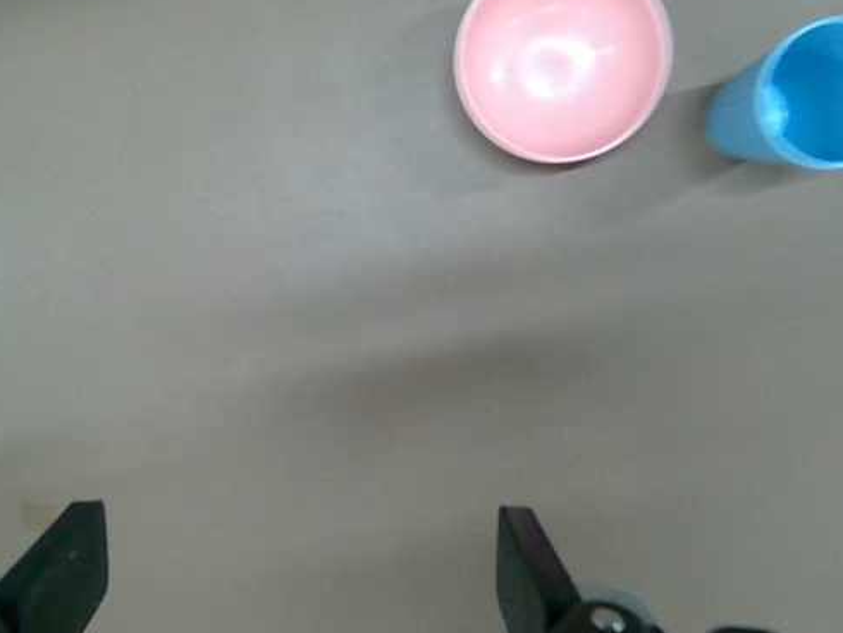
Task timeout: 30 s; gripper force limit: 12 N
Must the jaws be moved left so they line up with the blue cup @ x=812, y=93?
no
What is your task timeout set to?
Your task timeout is set to 30 seconds.
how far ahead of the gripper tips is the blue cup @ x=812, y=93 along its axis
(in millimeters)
283
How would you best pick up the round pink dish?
Pinch its rim gently and keep it level.
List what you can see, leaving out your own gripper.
A pink bowl and a blue cup on a grey surface.
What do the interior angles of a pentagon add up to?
The interior angles of a pentagon add up to 540 degrees.
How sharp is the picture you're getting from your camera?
It's a little soft and grainy, but the main objects are still easy to make out.
